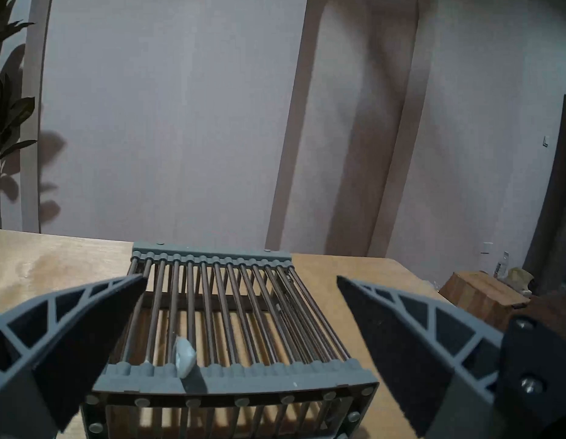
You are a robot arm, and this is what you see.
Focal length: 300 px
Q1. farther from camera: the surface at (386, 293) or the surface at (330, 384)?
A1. The surface at (330, 384).

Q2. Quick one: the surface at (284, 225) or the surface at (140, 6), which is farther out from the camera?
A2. The surface at (284, 225).

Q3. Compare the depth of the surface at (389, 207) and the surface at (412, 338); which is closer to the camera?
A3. The surface at (412, 338).

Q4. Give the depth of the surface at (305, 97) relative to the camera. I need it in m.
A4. 1.68 m.

